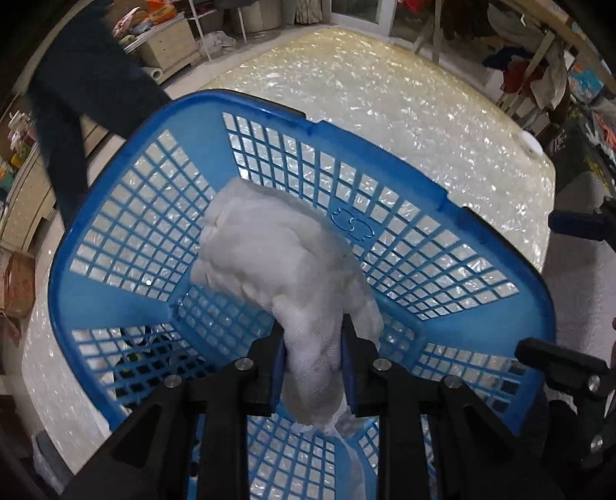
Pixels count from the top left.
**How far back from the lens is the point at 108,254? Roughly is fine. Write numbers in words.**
Twelve centimetres.

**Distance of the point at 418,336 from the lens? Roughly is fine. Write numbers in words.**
Nineteen centimetres.

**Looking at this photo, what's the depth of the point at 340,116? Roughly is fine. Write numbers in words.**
Twenty-seven centimetres.

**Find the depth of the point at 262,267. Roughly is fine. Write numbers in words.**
Ten centimetres.

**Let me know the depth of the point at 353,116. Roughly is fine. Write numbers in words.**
Twenty-seven centimetres.

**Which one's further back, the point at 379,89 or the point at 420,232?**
The point at 379,89.

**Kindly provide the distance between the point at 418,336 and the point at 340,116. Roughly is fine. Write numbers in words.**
Twenty-seven centimetres.

